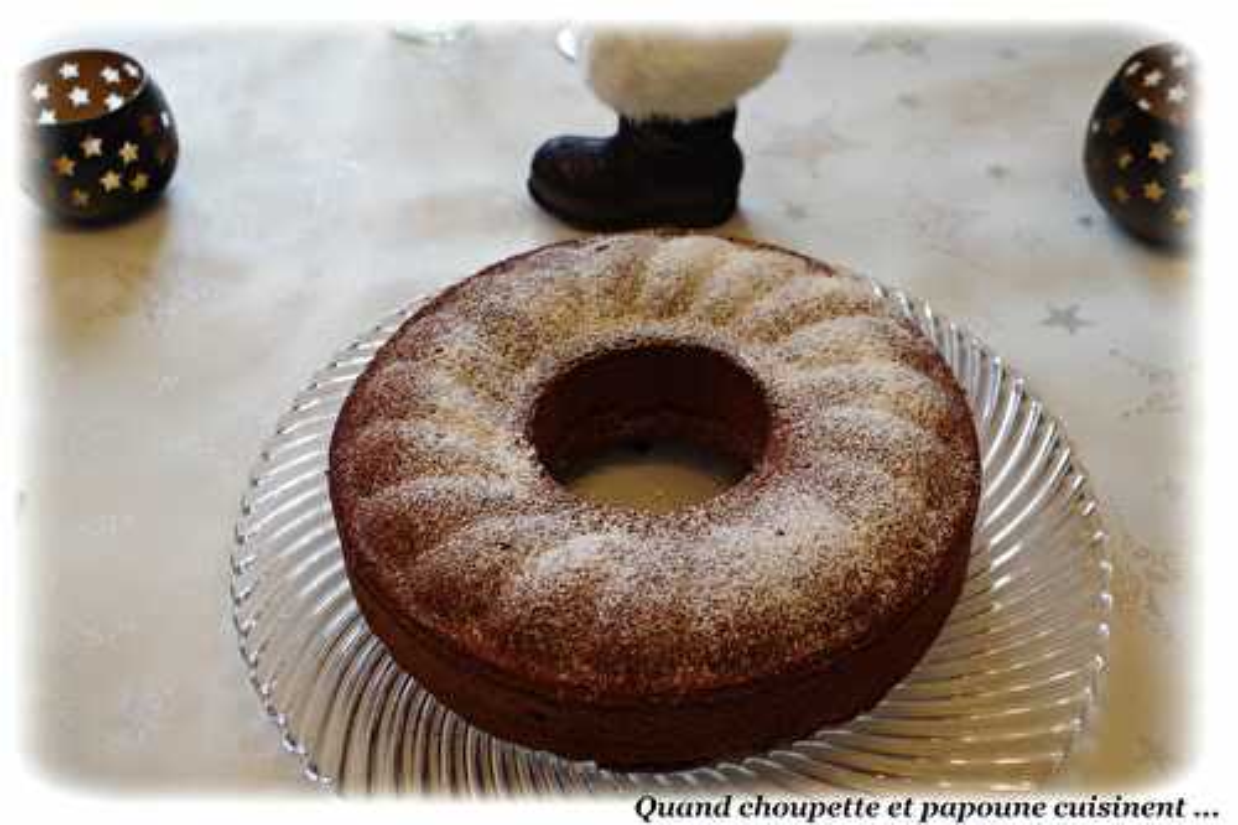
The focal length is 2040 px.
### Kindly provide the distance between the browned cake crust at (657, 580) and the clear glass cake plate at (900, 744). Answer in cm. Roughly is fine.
The real-world distance between the browned cake crust at (657, 580) and the clear glass cake plate at (900, 744) is approximately 11 cm.

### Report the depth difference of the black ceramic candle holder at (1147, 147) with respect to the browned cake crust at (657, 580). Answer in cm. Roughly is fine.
Relative to the camera, the black ceramic candle holder at (1147, 147) is deeper than the browned cake crust at (657, 580) by 21 cm.

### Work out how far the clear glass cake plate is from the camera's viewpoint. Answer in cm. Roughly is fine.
The range from the camera to the clear glass cake plate is 74 cm.

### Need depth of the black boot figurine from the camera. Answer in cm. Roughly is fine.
In camera coordinates, the black boot figurine has a depth of 94 cm.

